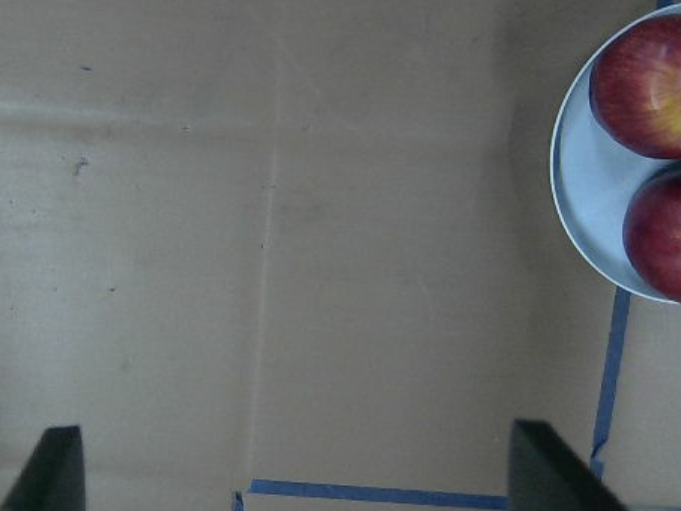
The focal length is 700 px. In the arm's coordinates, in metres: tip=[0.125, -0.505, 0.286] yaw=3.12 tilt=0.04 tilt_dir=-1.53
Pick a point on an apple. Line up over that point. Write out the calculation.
Apple: at (653, 86)
Where the gripper would land: (264, 250)
Gap right in the image ≈ 0.203 m
Gap up in the image ≈ 0.092 m
Image right, in the arm's axes = (cos(yaw), sin(yaw)) = (cos(3.12), sin(3.12)) = (-1.000, 0.022)
Image up, in the arm's axes = (-sin(yaw), cos(yaw)) = (-0.022, -1.000)
Move = gap right * image right + gap up * image up = 0.203 * (-1.000, 0.022) + 0.092 * (-0.022, -1.000) = (-0.205, -0.088) m
Target = tip + move = (0.125, -0.505) + (-0.205, -0.088) = (-0.080, -0.593) m
Length of the move = sqrt((-0.205)^2 + (-0.088)^2) = 0.223 m
Lined up already (within 0.02 m)? 0.223 >= 0.02, so no
